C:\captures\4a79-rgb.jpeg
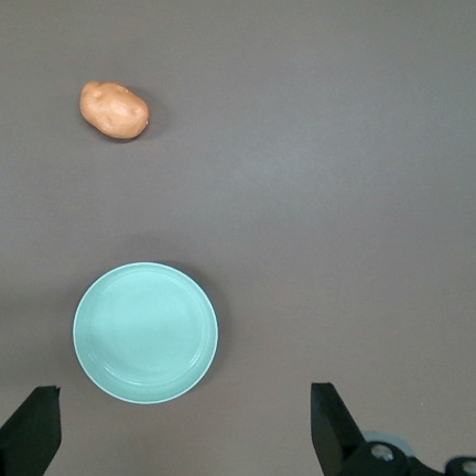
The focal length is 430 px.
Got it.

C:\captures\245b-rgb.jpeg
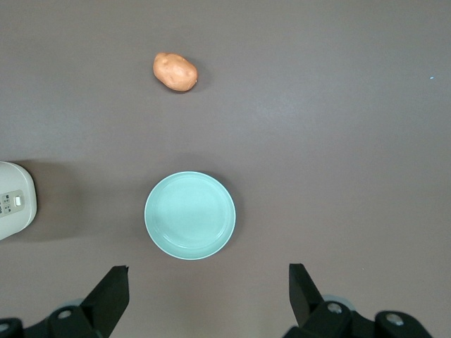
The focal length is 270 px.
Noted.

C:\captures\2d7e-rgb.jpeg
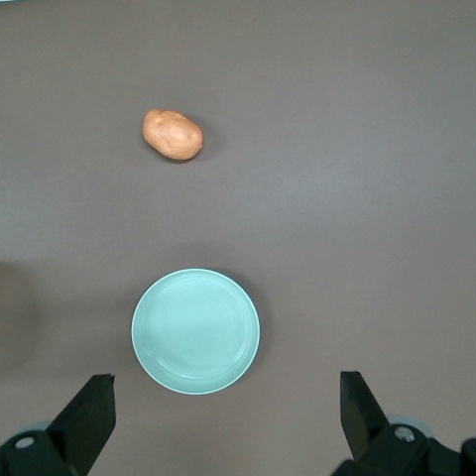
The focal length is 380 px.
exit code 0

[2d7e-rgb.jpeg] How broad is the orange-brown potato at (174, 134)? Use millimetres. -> 91mm.
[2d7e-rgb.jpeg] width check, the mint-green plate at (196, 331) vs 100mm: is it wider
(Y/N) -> Y.
